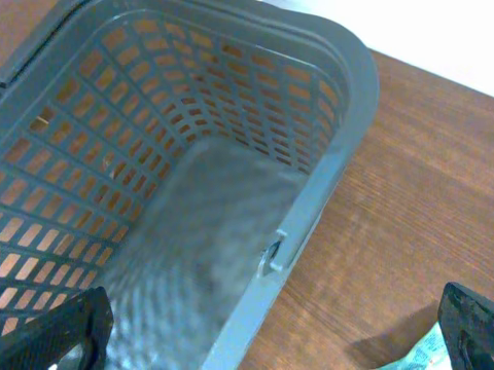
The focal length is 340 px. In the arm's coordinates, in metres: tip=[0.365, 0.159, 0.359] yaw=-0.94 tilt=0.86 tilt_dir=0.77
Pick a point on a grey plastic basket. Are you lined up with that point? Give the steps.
Grey plastic basket: at (151, 149)
Where the gripper would land if lowered straight down: (324, 320)
Gap right in the picture ≈ -0.234 m
Gap up in the picture ≈ 0.228 m
Picture right, in the arm's axes = (cos(yaw), sin(yaw)) = (cos(-0.94), sin(-0.94)) = (0.590, -0.808)
Picture up, in the arm's axes = (-sin(yaw), cos(yaw)) = (0.808, 0.590)
Move = gap right × picture right + gap up × picture up = -0.234 × (0.590, -0.808) + 0.228 × (0.808, 0.590) = (0.046, 0.324) m
Target = tip + move = (0.365, 0.159) + (0.046, 0.324) = (0.411, 0.483) m
Distance to move = √(0.046² + 0.324²) = 0.327 m
Lined up (within 0.02 m)? 0.327 ≥ 0.02, so no
